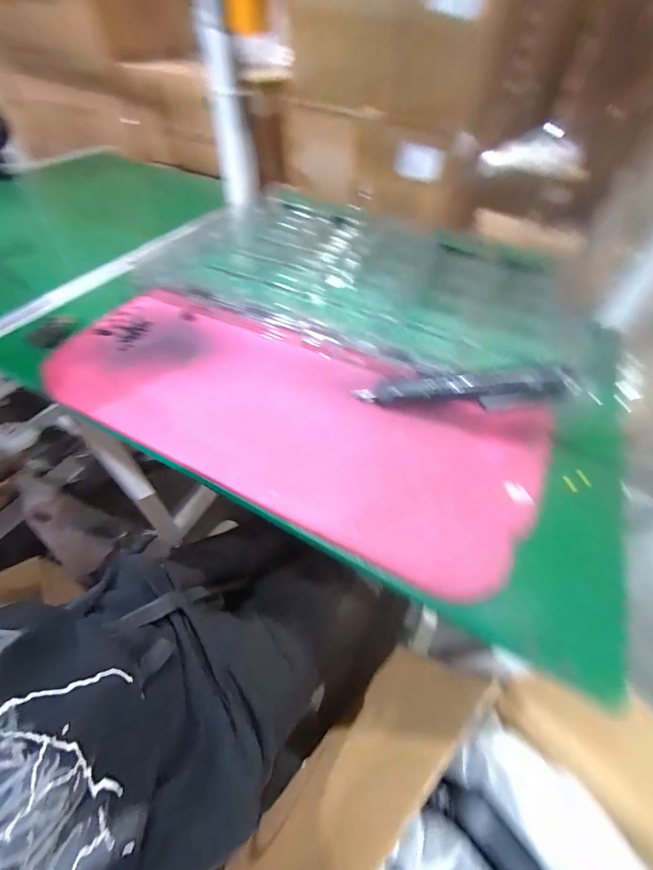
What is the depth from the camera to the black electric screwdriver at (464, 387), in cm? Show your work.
Opposite edges: (355, 397), (574, 382)
Real span across the view ≈ 25.2 cm
Span in pixels = sqrt((574 - 355)^2 + (397 - 382)^2) = 220 px
Focal length ≈ 350 px
Distance from the camera = focal length * real span / span in pixels = 350 * 25.2 / 220 = 40.1 cm
